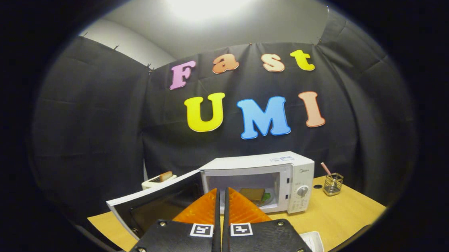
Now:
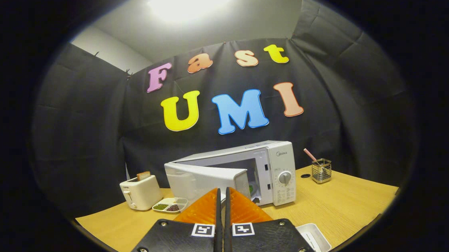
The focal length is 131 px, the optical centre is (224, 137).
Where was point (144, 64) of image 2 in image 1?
[167, 60]
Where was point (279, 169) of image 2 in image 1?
[299, 183]
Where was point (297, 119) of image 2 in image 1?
[318, 130]
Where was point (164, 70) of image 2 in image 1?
[188, 68]
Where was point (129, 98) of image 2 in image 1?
[150, 93]
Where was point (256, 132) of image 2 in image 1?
[278, 139]
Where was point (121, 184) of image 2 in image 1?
[143, 184]
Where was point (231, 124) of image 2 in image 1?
[254, 130]
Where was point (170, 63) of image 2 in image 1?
[194, 61]
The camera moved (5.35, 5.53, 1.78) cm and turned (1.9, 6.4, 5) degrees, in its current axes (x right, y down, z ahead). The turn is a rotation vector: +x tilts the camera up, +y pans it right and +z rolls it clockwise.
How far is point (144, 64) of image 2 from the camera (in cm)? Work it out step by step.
In image 1: (167, 60)
Lens distortion: too large to triangulate
Depth by eye ≈ 168.5 cm
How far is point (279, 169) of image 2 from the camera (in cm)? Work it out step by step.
In image 1: (299, 183)
Lens distortion: too large to triangulate
Depth by eye ≈ 34.6 cm
